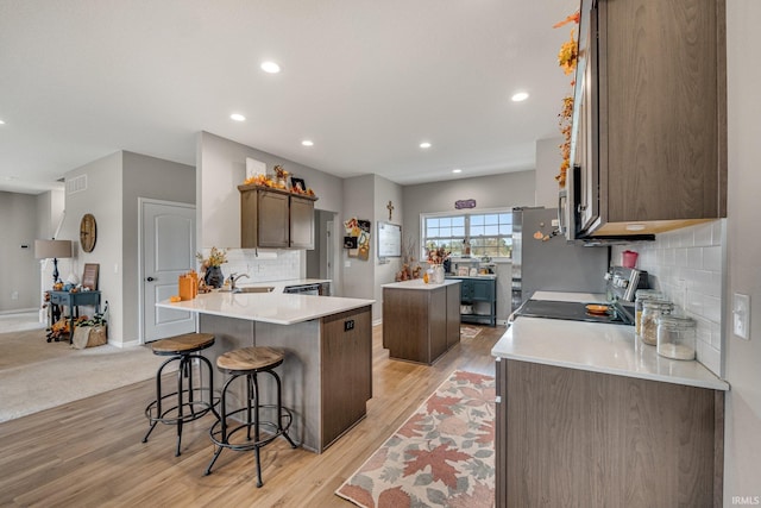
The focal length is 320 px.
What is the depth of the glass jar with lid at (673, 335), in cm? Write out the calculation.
Endpoints: (678, 315), (678, 360)
Real span ≈ 17.2 cm
Span in pixels = 360 - 315 = 45 px
Distance = focal length * real span / span in pixels = 320 * 17.2 / 45 = 122.3 cm
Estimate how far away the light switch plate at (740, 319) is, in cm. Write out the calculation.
Endpoints: (742, 294), (741, 338)
Real span ≈ 12.3 cm
Span in pixels = sqrt((742 - 741)^2 + (338 - 294)^2) = 44 px
Distance = focal length * real span / span in pixels = 320 * 12.3 / 44 = 89.5 cm
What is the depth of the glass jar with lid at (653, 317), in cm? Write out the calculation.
Endpoints: (655, 299), (655, 345)
Real span ≈ 20.4 cm
Span in pixels = 345 - 299 = 46 px
Distance = focal length * real span / span in pixels = 320 * 20.4 / 46 = 141.9 cm
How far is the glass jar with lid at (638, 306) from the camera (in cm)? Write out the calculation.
Endpoints: (660, 292), (636, 332)
Real span ≈ 23.3 cm
Span in pixels = sqrt((660 - 636)^2 + (332 - 292)^2) = 47 px
Distance = focal length * real span / span in pixels = 320 * 23.3 / 47 = 158.6 cm
